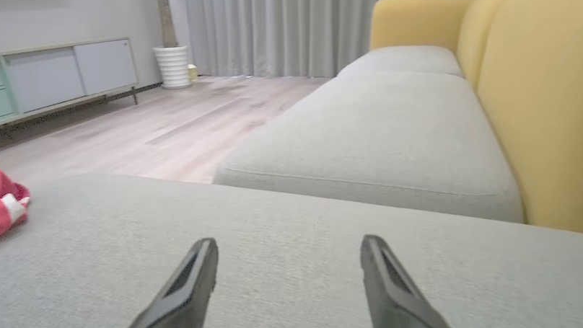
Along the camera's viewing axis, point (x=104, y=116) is 2650 mm out.
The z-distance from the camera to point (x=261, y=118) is 2389 mm.
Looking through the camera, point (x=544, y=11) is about 740 mm away.
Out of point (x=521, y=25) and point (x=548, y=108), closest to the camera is point (x=548, y=108).
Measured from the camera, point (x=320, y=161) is 653 mm away.
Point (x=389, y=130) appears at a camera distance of 742 mm.
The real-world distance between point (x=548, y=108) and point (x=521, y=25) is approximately 404 mm.
